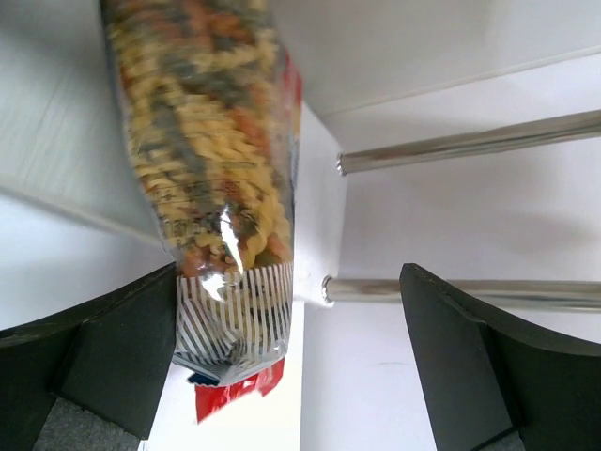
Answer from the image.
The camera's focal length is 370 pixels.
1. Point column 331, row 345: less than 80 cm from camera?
Yes
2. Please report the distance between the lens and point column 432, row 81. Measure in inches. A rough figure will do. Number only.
19
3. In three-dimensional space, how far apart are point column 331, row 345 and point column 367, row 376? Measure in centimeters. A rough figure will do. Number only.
6
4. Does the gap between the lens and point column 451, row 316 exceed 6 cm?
Yes
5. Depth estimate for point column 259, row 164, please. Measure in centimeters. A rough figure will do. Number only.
15
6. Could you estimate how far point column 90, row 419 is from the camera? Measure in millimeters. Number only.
84
